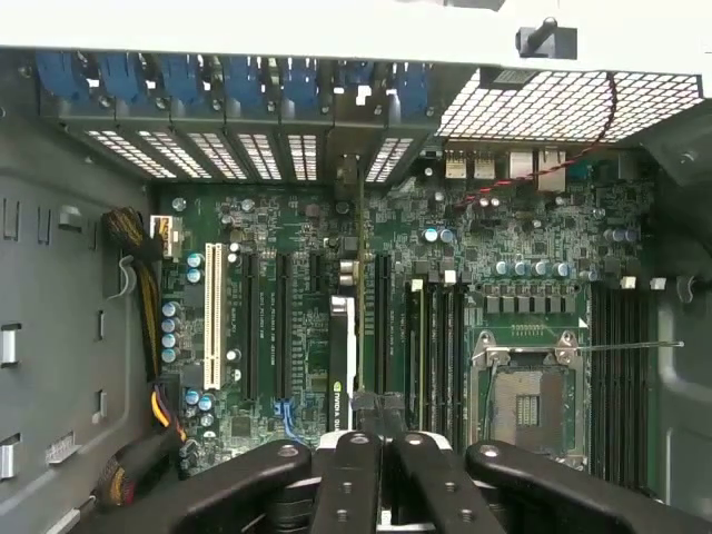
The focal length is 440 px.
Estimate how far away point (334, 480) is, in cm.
8.9
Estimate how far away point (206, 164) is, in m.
0.227
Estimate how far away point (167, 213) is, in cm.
26.9
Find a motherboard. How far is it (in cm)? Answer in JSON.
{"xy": [421, 305], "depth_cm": 27.4}
